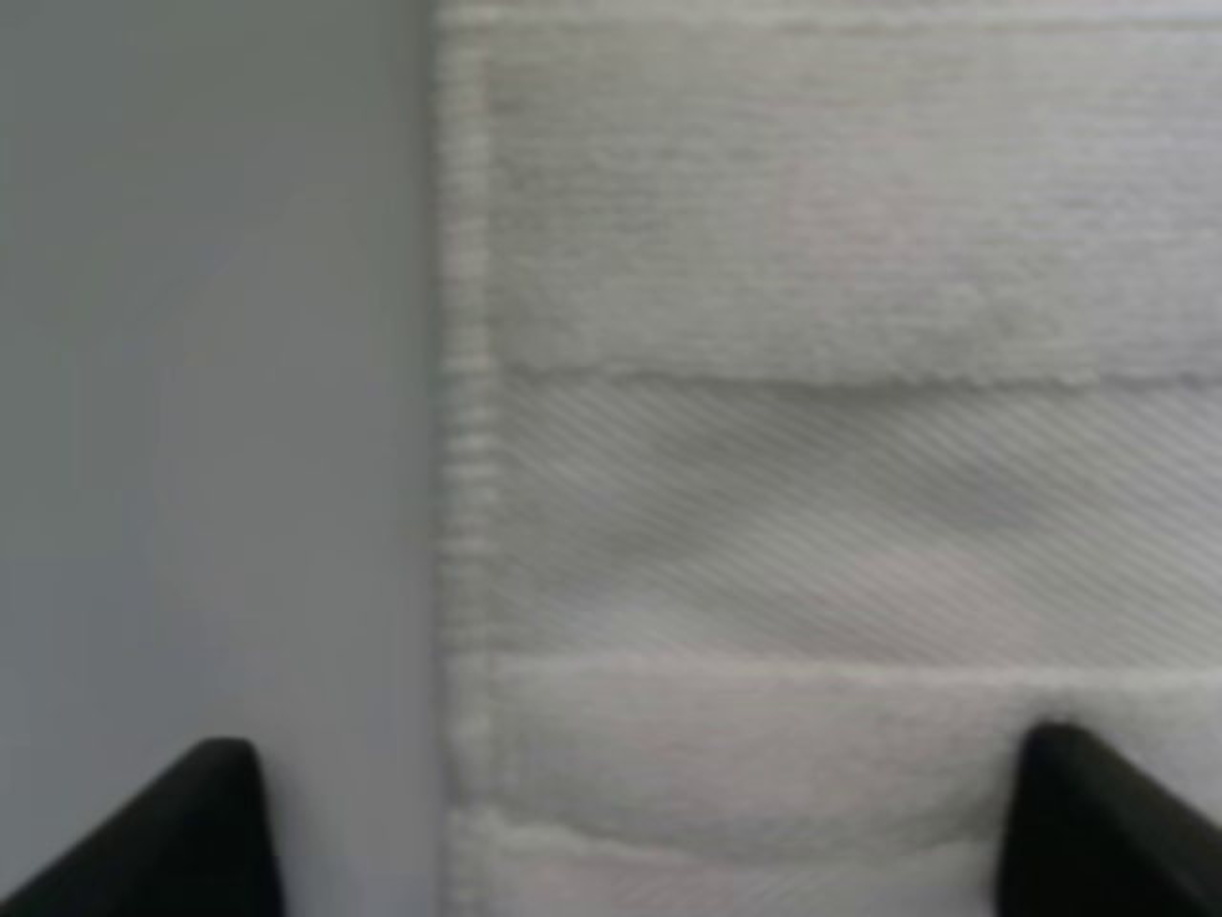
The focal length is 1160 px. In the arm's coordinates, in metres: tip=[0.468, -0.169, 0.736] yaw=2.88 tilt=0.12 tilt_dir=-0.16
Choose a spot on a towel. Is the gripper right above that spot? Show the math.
Towel: pixel (833, 352)
Where the gripper would land: (639, 751)
Gap right in the image ≈ 0.016 m
Gap up in the image ≈ 0.045 m
Image right, in the arm's axes = (cos(yaw), sin(yaw)) = (cos(2.88), sin(2.88)) = (-0.966, 0.259)
Image up, in the arm's axes = (-sin(yaw), cos(yaw)) = (-0.259, -0.966)
Move = gap right × image right + gap up × image up = 0.016 × (-0.966, 0.259) + 0.045 × (-0.259, -0.966) = (-0.027, -0.039) m
New position = tip + move = (0.468, -0.169) + (-0.027, -0.039) = (0.441, -0.208) m
Length of the move = √((-0.027)² + (-0.039)²) = 0.047 m
Lined up (within 0.02 m)? 0.047 ≥ 0.02, so no
